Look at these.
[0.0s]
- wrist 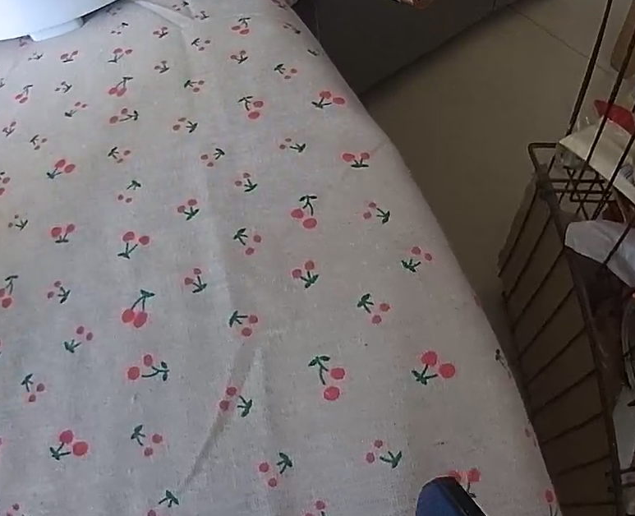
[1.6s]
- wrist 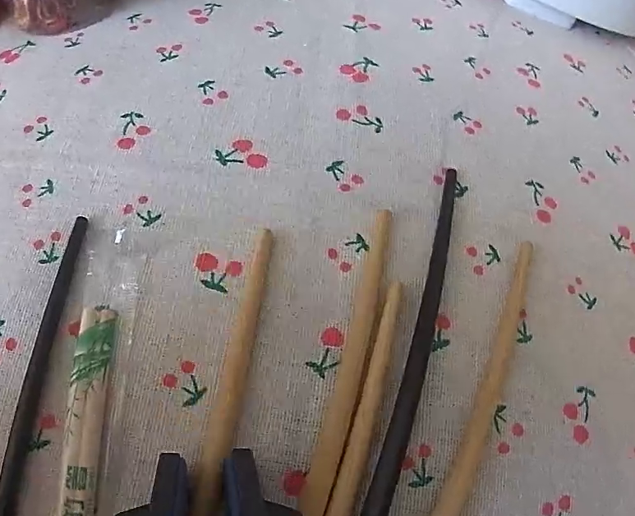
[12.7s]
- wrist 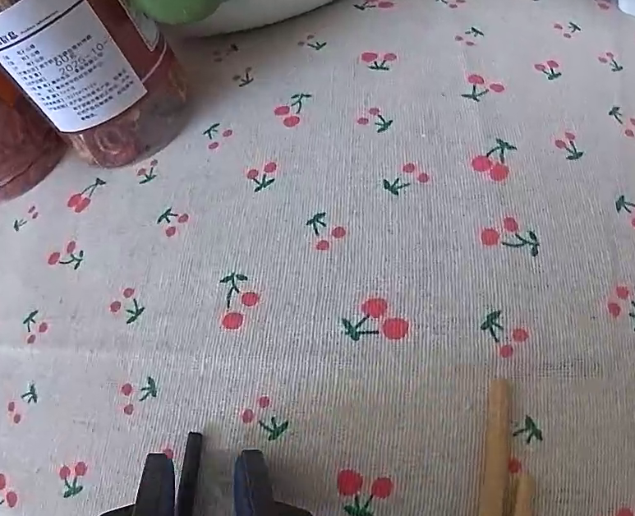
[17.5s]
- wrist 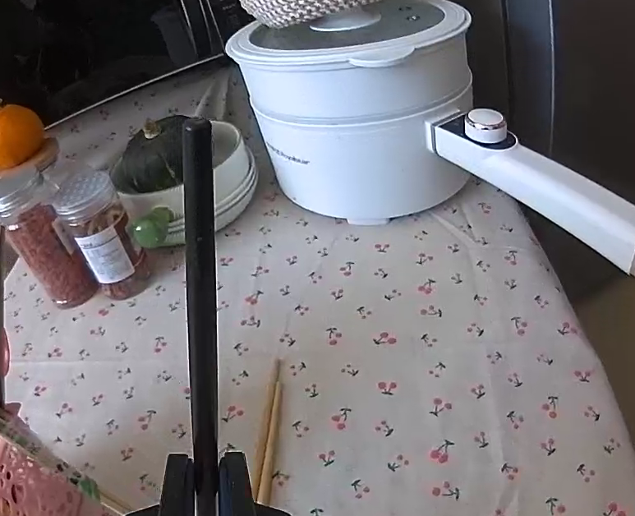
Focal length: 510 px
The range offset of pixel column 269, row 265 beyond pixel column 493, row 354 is 11.5 cm.
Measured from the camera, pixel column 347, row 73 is 38.1 cm away.
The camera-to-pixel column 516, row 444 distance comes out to 29.9 cm.
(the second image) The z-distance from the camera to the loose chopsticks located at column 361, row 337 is 13.9 cm.
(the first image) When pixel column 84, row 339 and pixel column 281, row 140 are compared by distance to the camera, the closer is pixel column 84, row 339.
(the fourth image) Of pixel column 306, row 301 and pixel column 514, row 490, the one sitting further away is pixel column 306, row 301.
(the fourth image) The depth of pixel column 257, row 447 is 32.6 cm.
